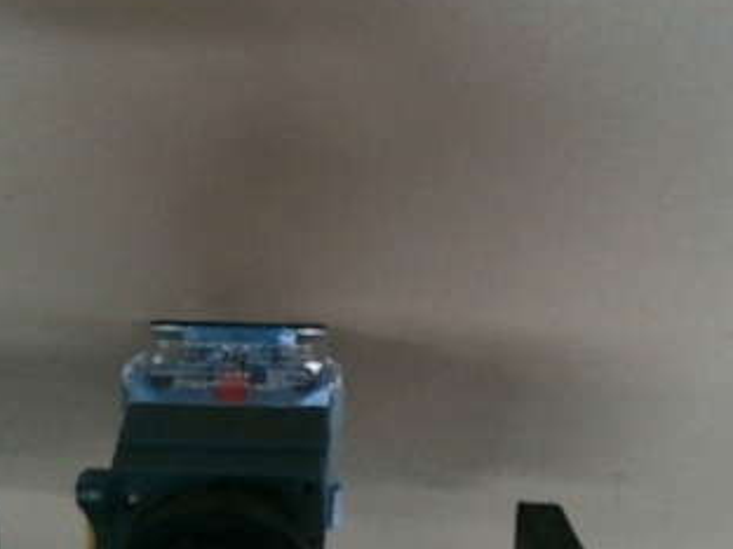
| pixel (x=50, y=376) range from camera | 167 mm |
| more distant of pixel (x=210, y=127) / pixel (x=729, y=507) | pixel (x=729, y=507) |
| dist pixel (x=135, y=80) to pixel (x=280, y=400) | 56 mm |
| pixel (x=3, y=219) depth | 152 mm |
| pixel (x=135, y=80) range from camera | 142 mm |
| depth at pixel (x=280, y=400) | 148 mm |
